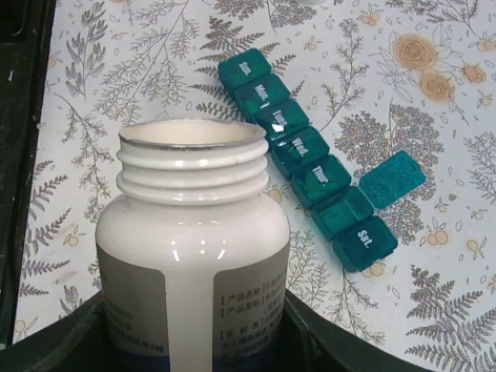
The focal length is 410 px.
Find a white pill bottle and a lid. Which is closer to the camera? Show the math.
White pill bottle: at (193, 238), depth ≈ 8.9 cm
Lid: at (396, 177), depth ≈ 29.5 cm
Compare the depths: 8.9 < 29.5
Closer: white pill bottle
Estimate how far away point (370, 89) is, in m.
0.360
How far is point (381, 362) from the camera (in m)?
0.079
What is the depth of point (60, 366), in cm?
8.1
